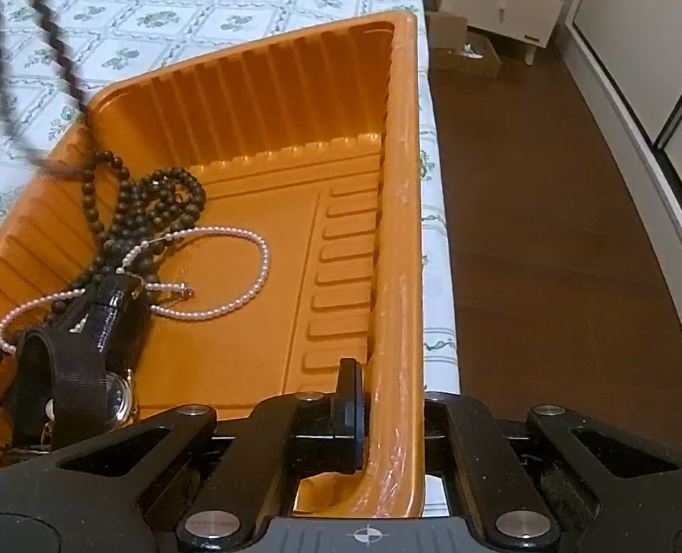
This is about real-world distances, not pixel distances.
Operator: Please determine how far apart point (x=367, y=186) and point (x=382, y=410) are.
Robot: Somewhere around 6.2 in.
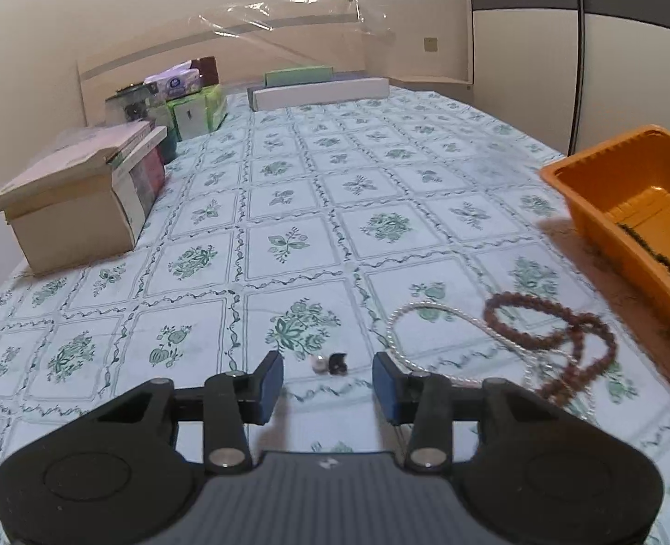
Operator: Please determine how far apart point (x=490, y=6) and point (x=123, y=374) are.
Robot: Somewhere around 84.6 in.
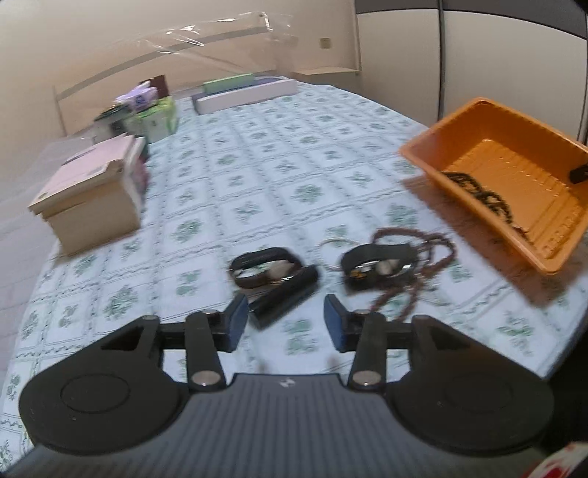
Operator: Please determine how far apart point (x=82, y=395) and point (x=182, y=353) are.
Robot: Somewhere around 7.1 in.
